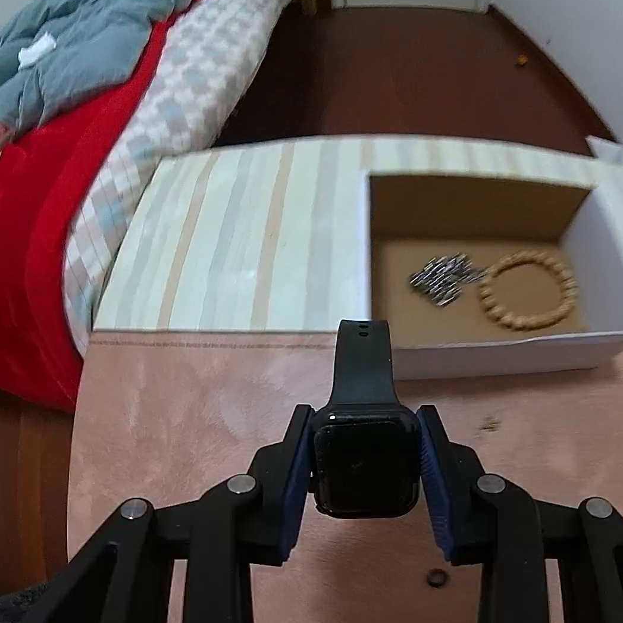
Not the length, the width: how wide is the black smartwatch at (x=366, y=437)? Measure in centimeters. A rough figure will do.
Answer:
3 centimeters
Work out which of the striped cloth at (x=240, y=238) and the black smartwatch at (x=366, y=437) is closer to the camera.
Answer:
the black smartwatch
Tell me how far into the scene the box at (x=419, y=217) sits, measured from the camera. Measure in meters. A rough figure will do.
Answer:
0.27 meters
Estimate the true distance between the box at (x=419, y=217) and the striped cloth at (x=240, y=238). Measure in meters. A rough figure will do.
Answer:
0.15 meters
